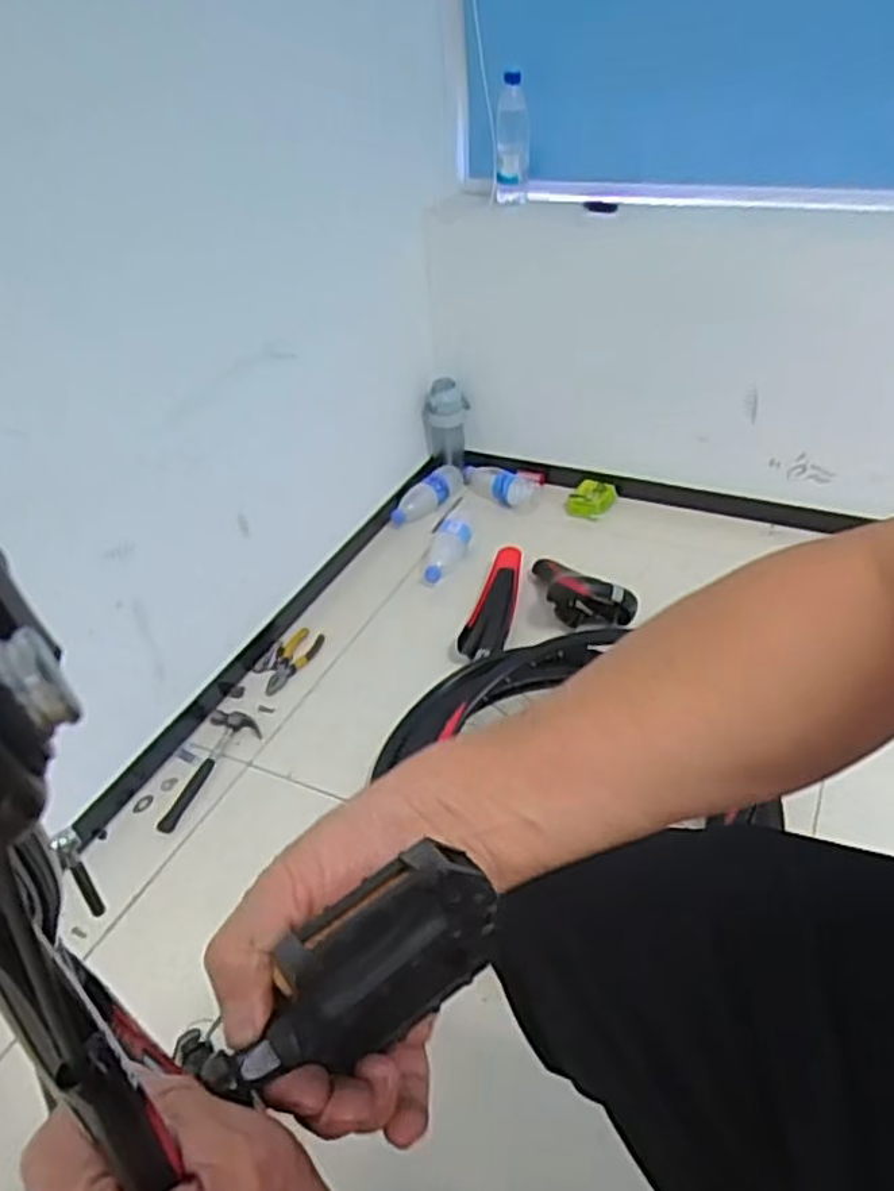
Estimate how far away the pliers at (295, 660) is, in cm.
149.7
